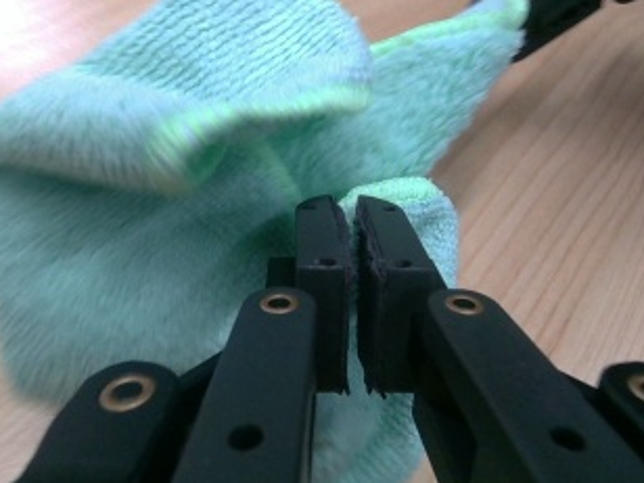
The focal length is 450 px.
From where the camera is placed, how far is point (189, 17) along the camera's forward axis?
94 mm

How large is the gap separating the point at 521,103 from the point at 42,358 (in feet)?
0.663

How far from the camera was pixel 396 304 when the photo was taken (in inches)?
3.16

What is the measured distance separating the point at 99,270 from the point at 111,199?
0.016 m

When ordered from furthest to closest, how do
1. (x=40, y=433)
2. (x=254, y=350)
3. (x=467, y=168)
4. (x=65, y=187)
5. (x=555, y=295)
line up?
1. (x=467, y=168)
2. (x=555, y=295)
3. (x=40, y=433)
4. (x=65, y=187)
5. (x=254, y=350)

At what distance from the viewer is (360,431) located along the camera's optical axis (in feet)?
0.318

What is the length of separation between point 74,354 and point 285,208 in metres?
0.057

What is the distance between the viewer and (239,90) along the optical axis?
0.355 feet

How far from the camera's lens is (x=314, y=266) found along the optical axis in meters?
0.081

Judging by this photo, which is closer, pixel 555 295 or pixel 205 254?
pixel 205 254

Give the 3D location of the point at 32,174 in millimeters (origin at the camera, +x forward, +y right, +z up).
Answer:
(88, -57, 13)

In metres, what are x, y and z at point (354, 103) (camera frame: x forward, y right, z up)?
(0.105, 0.007, 0.032)

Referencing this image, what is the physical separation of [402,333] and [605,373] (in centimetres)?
3.1

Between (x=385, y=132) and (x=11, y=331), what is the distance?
10.2cm

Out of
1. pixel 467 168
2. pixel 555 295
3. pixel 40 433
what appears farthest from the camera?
pixel 467 168

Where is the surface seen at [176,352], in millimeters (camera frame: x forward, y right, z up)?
(102, -33, -25)

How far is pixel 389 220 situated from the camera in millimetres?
96

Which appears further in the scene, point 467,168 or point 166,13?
point 467,168

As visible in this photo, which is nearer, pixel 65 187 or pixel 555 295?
pixel 65 187

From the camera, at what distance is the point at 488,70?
12.4cm

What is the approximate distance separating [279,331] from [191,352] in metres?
0.044

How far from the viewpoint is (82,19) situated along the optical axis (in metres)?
0.187

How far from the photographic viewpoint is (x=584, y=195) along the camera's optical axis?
180mm
